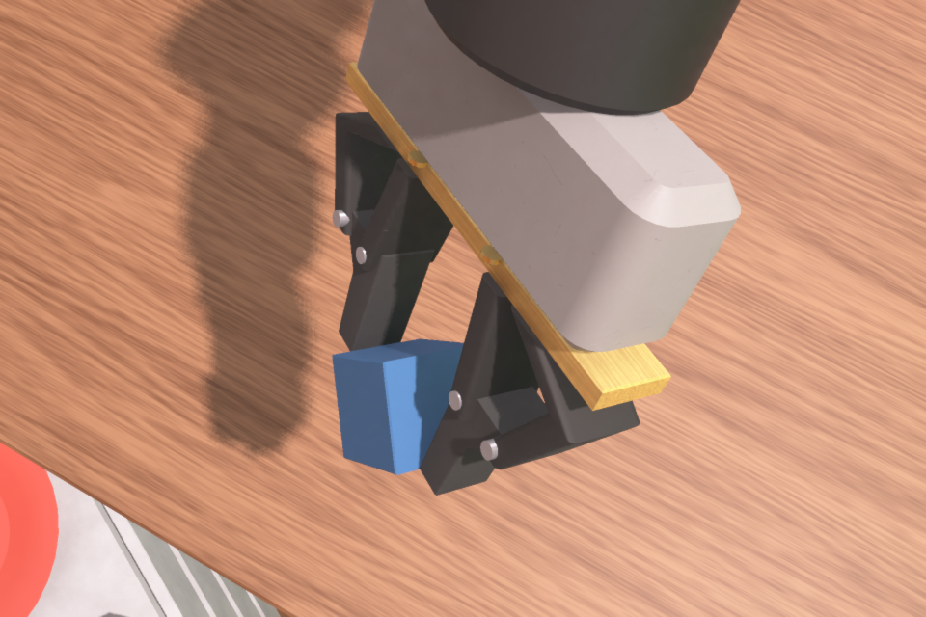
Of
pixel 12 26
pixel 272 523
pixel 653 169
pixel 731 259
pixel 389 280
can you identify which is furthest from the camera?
pixel 12 26

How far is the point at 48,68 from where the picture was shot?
0.554 m

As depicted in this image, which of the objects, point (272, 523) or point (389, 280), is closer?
point (389, 280)

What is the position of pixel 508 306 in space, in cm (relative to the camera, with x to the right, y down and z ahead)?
(1.0, -0.1, 21.0)

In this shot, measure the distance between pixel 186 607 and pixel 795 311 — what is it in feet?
2.043

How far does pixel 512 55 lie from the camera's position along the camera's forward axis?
171mm

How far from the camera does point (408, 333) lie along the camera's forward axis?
0.515 metres

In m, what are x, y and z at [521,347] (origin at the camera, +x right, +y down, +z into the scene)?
(0.013, 0.009, 0.221)

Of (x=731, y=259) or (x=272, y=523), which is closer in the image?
(x=272, y=523)

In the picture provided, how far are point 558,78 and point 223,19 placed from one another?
43.9 centimetres

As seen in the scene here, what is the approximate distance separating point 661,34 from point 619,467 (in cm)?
35.8

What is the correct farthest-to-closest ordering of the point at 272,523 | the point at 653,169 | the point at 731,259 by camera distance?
1. the point at 731,259
2. the point at 272,523
3. the point at 653,169

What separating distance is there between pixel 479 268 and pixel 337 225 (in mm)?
266

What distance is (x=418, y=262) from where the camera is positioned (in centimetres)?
25.9

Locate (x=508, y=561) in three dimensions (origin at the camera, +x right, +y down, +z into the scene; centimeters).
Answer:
(2.3, 12.6, 48.6)

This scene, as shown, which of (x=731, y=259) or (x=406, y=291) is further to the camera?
(x=731, y=259)

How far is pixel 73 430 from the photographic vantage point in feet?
1.648

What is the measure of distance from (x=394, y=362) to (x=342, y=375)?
2.4 centimetres

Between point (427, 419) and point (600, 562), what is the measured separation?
264 mm

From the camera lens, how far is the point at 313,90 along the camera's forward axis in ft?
1.808

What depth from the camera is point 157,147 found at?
0.542m

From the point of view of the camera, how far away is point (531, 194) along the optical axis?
0.188 meters

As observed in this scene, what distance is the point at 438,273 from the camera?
0.524 meters
